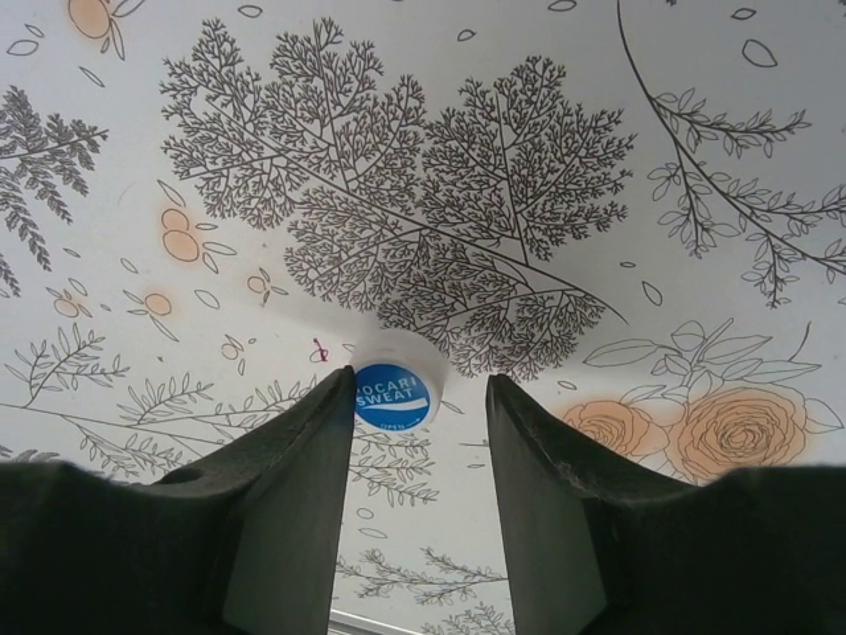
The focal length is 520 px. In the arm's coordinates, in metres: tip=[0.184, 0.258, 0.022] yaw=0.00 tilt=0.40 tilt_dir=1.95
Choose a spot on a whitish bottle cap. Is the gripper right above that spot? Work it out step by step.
Whitish bottle cap: at (401, 369)
Going straight down, the gripper lands at: (419, 382)
Gap right in the picture ≈ -0.005 m
Gap up in the picture ≈ 0.006 m
Picture right, in the arm's axes = (cos(yaw), sin(yaw)) = (cos(0.00), sin(0.00)) = (1.000, 0.000)
Picture up, in the arm's axes = (-sin(yaw), cos(yaw)) = (0.000, 1.000)
Move = gap right × picture right + gap up × picture up = -0.005 × (1.000, 0.000) + 0.006 × (0.000, 1.000) = (-0.005, 0.006) m
Target = tip + move = (0.184, 0.258) + (-0.005, 0.006) = (0.179, 0.264) m
Length of the move = √((-0.005)² + 0.006²) = 0.008 m
Lined up (within 0.02 m)? 0.008 < 0.02, so yes
